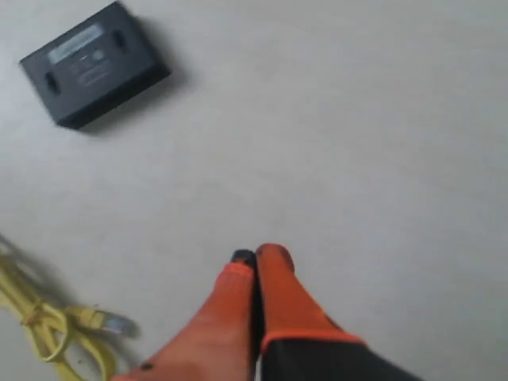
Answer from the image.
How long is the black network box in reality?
Approximately 0.080 m
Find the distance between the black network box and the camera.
Approximately 0.257 m
